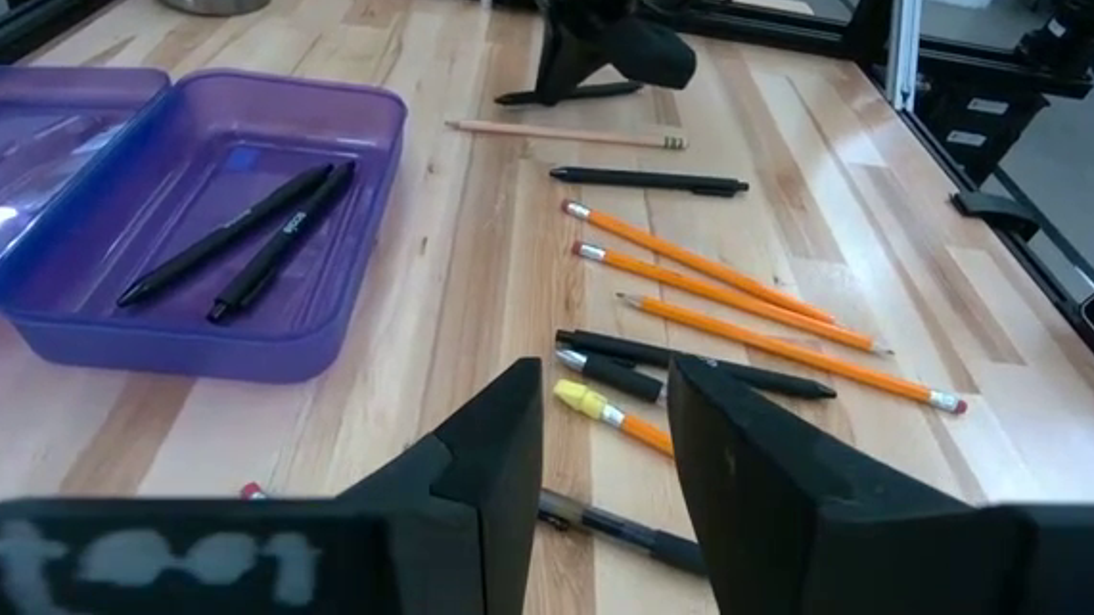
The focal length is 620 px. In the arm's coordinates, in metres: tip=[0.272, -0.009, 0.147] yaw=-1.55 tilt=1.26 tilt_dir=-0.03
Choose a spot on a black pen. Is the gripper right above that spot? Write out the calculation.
Black pen: pixel (204, 250)
Spot straight below the gripper: below the image
Offset right in the image ≈ -0.169 m
Offset up in the image ≈ 0.178 m
Image right, in the arm's axes = (cos(yaw), sin(yaw)) = (cos(-1.55), sin(-1.55)) = (0.021, -1.000)
Image up, in the arm's axes = (-sin(yaw), cos(yaw)) = (1.000, 0.021)
Move = offset right · image right + offset up · image up = -0.169 · (0.021, -1.000) + 0.178 · (1.000, 0.021) = (0.174, 0.173) m
New position = tip + move = (0.272, -0.009) + (0.174, 0.173) = (0.446, 0.164) m
Length of the move = √(0.174² + 0.173²) = 0.245 m
Lined up (within 0.02 m)? 0.245 ≥ 0.02, so no
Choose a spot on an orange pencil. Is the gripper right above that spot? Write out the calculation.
Orange pencil: pixel (889, 384)
Spot straight below the gripper: below the image
Offset right in the image ≈ 0.189 m
Offset up in the image ≈ 0.147 m
Image right, in the arm's axes = (cos(yaw), sin(yaw)) = (cos(-1.55), sin(-1.55)) = (0.021, -1.000)
Image up, in the arm's axes = (-sin(yaw), cos(yaw)) = (1.000, 0.021)
Move = offset right · image right + offset up · image up = 0.189 · (0.021, -1.000) + 0.147 · (1.000, 0.021) = (0.151, -0.186) m
New position = tip + move = (0.272, -0.009) + (0.151, -0.186) = (0.423, -0.195) m
Length of the move = √(0.151² + (-0.186)²) = 0.240 m
Lined up (within 0.02 m)? 0.240 ≥ 0.02, so no
